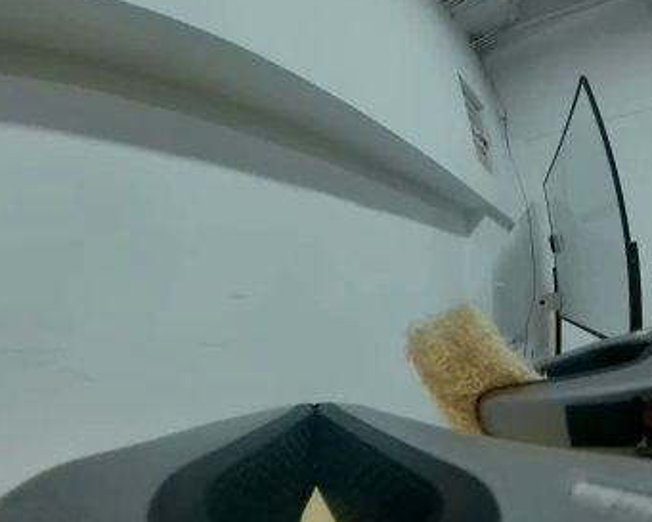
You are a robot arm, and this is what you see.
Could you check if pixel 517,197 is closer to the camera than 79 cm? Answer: Nope.
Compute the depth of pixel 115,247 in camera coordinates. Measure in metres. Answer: Around 0.396 m.
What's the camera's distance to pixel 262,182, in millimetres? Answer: 606 mm from the camera.
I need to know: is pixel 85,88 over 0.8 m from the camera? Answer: Nope.
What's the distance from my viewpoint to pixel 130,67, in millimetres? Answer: 404 mm, roughly.
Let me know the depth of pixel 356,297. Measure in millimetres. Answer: It's 775 mm away.
